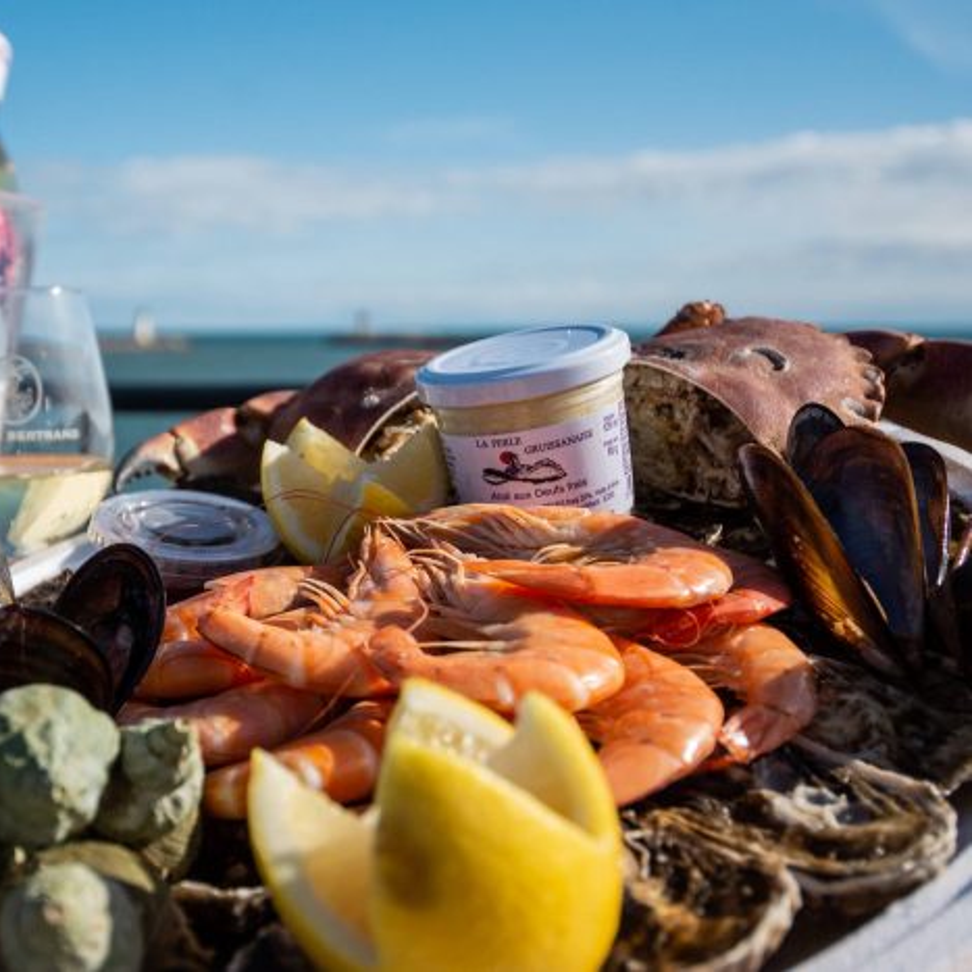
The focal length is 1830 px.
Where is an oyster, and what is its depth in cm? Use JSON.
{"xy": [827, 823], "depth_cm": 47.3}
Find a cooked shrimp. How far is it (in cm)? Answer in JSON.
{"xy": [577, 554], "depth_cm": 59.4}
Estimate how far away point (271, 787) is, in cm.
43.0
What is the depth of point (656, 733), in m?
0.491
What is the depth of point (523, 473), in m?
0.640
